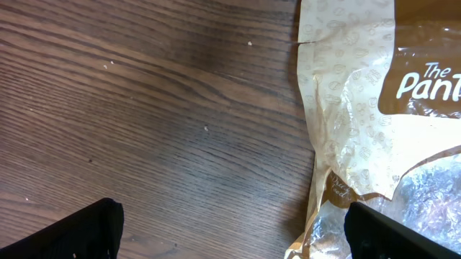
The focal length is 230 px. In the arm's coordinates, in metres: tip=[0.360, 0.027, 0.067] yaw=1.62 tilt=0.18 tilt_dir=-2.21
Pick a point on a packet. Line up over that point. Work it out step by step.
Packet: at (379, 50)
Spot straight below the gripper: (244, 142)
Offset right in the picture ~ 0.066 m
Offset up in the picture ~ 0.063 m
Picture right, in the arm's axes = (cos(yaw), sin(yaw)) = (cos(1.62), sin(1.62)) = (-0.049, 0.999)
Picture up, in the arm's axes = (-sin(yaw), cos(yaw)) = (-0.999, -0.049)
Move = offset right * picture right + offset up * picture up = 0.066 * (-0.049, 0.999) + 0.063 * (-0.999, -0.049) = (-0.066, 0.063) m
Goal = tip + move = (0.360, 0.027) + (-0.066, 0.063) = (0.294, 0.090) m
Length of the move = sqrt((-0.066)**2 + 0.063**2) = 0.091 m
Lined up before the move (within 0.02 m)? 0.091 >= 0.02, so no
